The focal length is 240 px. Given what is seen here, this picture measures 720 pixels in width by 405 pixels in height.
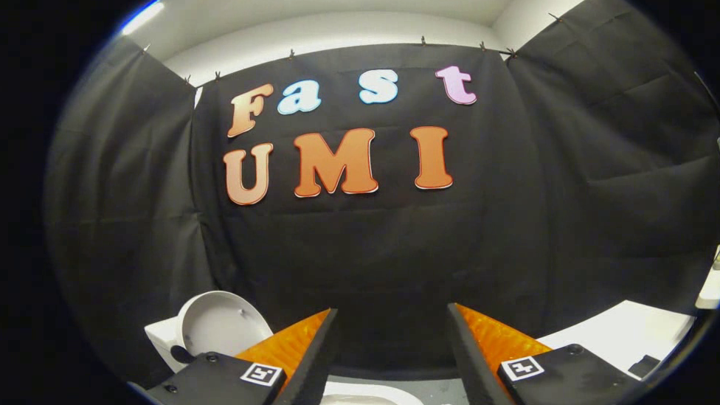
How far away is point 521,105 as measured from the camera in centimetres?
103.8

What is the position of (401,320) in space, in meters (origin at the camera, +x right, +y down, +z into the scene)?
(0.184, 0.648, 1.017)

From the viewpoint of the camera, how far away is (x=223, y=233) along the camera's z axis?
1.265 m

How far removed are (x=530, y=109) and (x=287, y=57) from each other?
1.613 metres

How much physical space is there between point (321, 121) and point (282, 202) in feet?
1.701

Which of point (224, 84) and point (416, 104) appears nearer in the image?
point (416, 104)

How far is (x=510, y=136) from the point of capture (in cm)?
103.1

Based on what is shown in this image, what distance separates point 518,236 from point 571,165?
48.9 cm

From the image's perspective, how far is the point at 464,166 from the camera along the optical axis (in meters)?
1.059

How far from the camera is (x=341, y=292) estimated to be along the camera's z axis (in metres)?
1.082

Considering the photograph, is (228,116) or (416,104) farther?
(228,116)

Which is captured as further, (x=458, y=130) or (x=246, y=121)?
(x=246, y=121)

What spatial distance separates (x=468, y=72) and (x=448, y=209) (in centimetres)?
95.3

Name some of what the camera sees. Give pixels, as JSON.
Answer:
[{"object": "toilet lid", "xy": [223, 322]}, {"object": "white cistern", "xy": [161, 341]}]

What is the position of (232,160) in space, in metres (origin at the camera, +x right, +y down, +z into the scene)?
(-0.769, -0.291, 1.282)

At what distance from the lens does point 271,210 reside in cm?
119.2

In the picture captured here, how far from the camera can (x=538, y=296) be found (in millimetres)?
900

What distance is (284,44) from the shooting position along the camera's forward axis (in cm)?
142.8
